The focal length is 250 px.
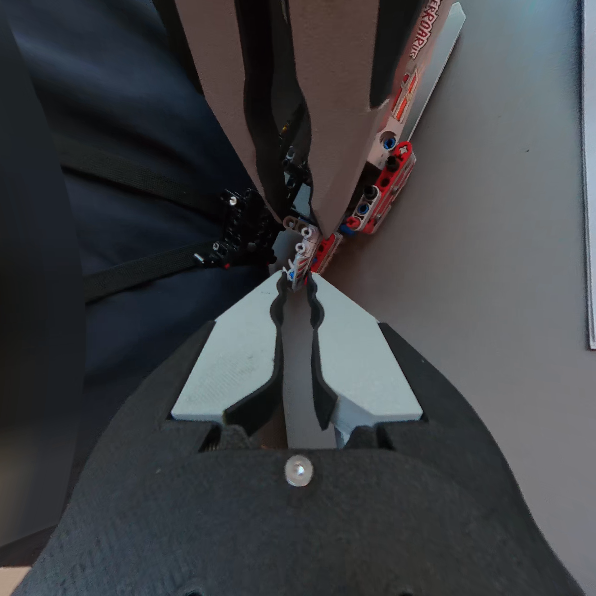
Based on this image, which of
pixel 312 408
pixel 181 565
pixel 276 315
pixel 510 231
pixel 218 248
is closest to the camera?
pixel 181 565

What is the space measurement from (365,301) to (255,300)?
10.3 centimetres

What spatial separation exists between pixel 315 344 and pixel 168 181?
18.5 cm

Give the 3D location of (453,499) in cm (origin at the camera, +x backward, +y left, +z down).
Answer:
(-4.6, -2.9, 3.7)

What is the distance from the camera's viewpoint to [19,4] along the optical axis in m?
0.141

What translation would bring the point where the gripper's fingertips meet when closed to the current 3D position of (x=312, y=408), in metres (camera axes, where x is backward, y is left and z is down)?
(-0.078, -0.013, 0.116)

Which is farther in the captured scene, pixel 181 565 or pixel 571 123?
pixel 571 123

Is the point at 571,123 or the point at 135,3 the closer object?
the point at 571,123

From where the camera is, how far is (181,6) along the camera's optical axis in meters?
0.080

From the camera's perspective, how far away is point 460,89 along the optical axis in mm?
134

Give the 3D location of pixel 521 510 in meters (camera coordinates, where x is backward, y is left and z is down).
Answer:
(-0.048, -0.043, 0.041)

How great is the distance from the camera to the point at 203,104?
0.678 feet

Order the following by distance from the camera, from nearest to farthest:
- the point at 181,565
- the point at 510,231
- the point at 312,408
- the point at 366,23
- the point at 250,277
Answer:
1. the point at 181,565
2. the point at 366,23
3. the point at 510,231
4. the point at 312,408
5. the point at 250,277

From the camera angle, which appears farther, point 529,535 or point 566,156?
point 566,156

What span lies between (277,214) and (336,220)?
0.033 metres

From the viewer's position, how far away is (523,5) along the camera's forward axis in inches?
4.57

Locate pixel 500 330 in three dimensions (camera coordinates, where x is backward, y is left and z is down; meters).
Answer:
(-0.136, -0.110, 0.017)

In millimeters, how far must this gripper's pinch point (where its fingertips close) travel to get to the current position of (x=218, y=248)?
57

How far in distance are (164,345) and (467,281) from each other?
0.221 meters

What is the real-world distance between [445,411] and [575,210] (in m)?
0.121

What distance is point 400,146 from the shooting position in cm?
12.4

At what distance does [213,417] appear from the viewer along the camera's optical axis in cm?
6.3

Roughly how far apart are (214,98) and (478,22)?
0.464 feet

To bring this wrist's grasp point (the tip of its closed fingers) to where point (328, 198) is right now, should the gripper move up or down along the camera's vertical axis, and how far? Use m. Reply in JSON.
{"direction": "up", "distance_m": 0.028}

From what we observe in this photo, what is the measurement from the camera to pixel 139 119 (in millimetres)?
178

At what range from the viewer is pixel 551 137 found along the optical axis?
11.5 cm

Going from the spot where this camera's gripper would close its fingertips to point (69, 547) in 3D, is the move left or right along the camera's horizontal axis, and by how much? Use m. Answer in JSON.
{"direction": "left", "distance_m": 0.039}
